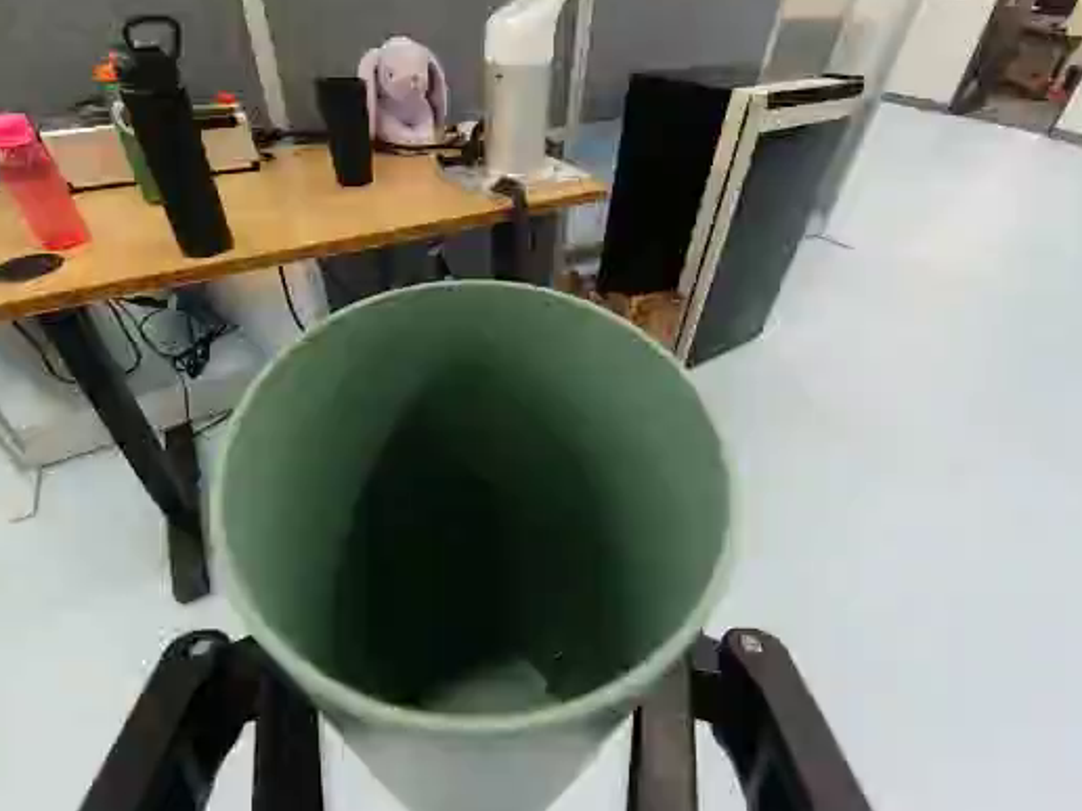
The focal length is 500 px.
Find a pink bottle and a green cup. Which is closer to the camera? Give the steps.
Pink bottle: at (42, 193), depth ≈ 66.3 cm
Green cup: at (474, 518), depth ≈ 16.1 cm
Compare the depths: 16.1 < 66.3
Answer: green cup
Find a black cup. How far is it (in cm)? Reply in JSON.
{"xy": [344, 130], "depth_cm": 88.1}
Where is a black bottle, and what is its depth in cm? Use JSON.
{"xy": [170, 154], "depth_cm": 60.8}
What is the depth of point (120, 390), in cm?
86.6
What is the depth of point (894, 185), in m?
3.19
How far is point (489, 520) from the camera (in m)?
0.16
